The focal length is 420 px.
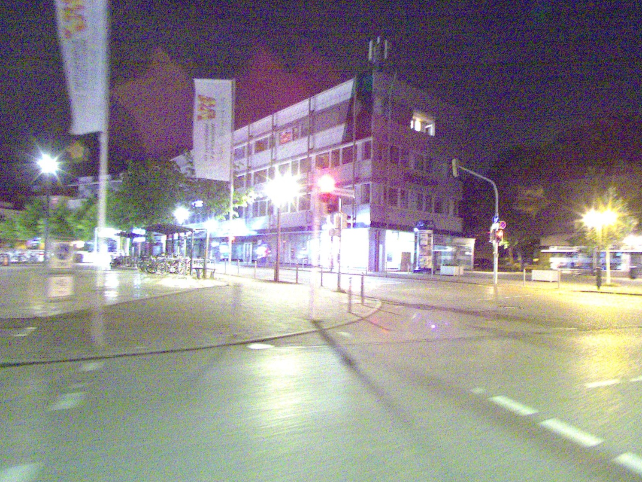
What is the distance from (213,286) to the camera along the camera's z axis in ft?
50.7

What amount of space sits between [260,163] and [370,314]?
39.4m

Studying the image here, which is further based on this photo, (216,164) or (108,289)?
(216,164)

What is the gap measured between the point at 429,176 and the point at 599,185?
49.9 ft

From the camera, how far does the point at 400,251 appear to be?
37686 mm

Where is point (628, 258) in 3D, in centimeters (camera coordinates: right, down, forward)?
(3224, 172, 4211)

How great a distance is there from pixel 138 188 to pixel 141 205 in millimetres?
1222

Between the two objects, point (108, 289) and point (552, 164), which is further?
point (552, 164)

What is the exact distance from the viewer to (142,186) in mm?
29734

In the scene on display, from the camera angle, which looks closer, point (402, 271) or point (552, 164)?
point (402, 271)

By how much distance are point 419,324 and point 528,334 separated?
7.24 feet

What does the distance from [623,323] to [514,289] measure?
9047 mm

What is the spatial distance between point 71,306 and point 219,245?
4951cm

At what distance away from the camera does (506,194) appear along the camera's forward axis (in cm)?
4312

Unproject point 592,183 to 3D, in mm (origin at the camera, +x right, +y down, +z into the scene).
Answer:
(23689, -4810, 35383)

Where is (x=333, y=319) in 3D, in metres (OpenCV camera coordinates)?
(0.30, 1.71, 9.58)

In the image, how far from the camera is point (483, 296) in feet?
51.1

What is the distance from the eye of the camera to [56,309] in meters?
9.57

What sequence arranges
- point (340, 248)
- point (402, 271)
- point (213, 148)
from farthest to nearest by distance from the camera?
1. point (340, 248)
2. point (402, 271)
3. point (213, 148)

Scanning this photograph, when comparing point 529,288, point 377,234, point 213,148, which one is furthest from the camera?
point 377,234

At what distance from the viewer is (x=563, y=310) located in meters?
11.9

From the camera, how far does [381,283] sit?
804 inches

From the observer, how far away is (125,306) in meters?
10.3
